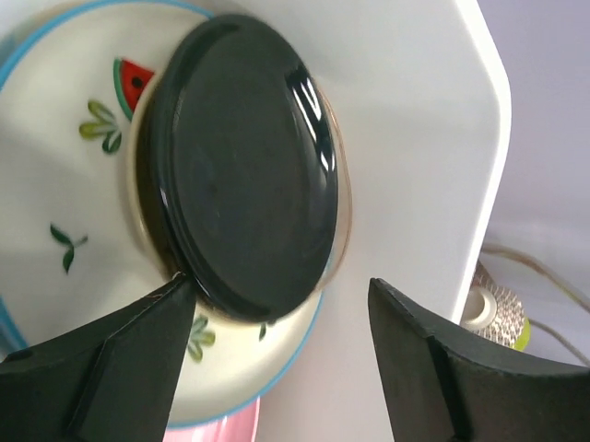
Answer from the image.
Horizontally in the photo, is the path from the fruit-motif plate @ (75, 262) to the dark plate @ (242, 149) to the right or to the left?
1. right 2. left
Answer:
1.
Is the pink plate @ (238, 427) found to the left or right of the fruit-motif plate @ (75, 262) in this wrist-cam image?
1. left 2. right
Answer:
2.
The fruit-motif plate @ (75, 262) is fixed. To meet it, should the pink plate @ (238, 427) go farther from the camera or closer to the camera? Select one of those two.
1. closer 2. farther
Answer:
1.
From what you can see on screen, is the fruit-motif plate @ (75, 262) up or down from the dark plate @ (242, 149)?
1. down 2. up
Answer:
1.
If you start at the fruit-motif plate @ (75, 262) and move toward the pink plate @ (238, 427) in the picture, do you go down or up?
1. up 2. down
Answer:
2.
